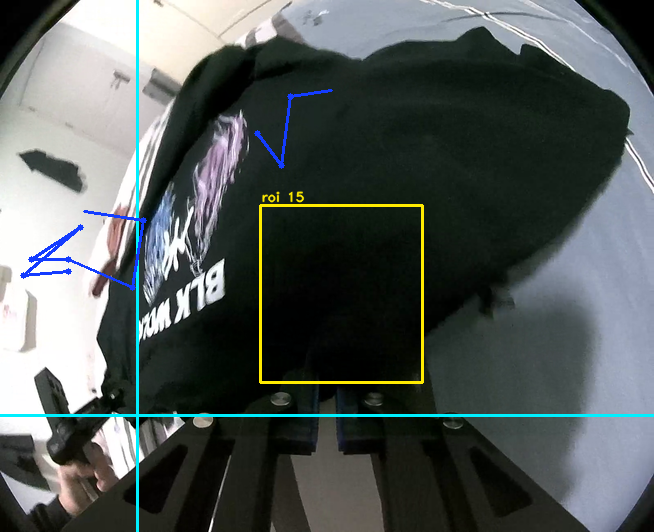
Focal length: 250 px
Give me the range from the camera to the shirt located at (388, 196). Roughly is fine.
11 centimetres

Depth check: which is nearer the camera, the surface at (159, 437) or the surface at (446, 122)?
the surface at (446, 122)

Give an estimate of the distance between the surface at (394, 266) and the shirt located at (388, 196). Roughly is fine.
3 centimetres

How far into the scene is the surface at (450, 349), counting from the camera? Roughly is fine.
10 centimetres

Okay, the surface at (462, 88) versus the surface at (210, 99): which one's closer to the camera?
the surface at (462, 88)

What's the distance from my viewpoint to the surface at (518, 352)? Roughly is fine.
9 centimetres

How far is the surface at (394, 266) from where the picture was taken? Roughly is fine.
11 centimetres

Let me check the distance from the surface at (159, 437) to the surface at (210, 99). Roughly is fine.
43 centimetres

